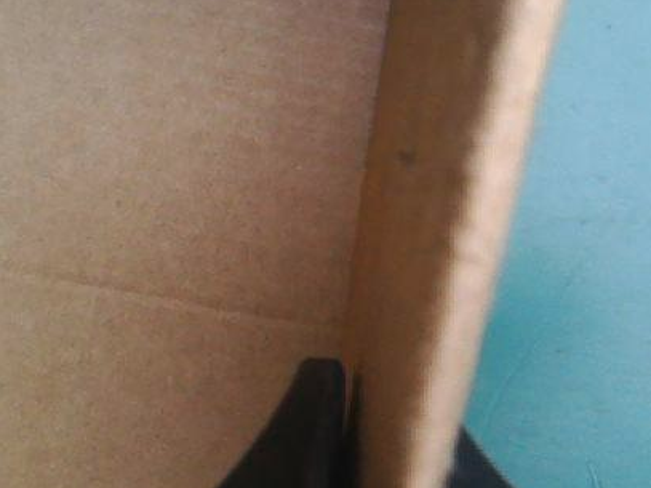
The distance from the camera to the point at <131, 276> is 5.8 inches.
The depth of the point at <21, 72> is 5.8 inches.
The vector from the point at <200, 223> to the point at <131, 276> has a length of 0.6 inches.
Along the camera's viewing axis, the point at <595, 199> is 6.3 inches out.
